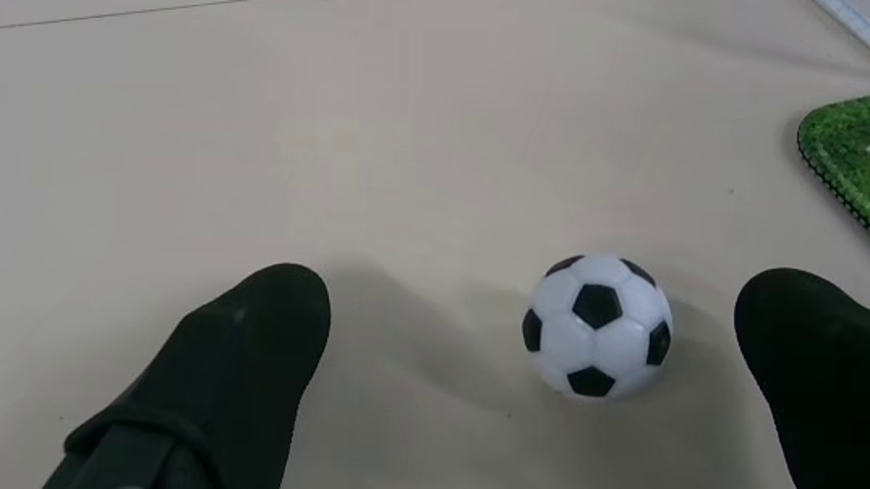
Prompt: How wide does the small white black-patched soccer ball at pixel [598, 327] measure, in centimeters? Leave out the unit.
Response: 2.3

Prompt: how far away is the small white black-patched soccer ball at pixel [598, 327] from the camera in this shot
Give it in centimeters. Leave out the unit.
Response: 9.7

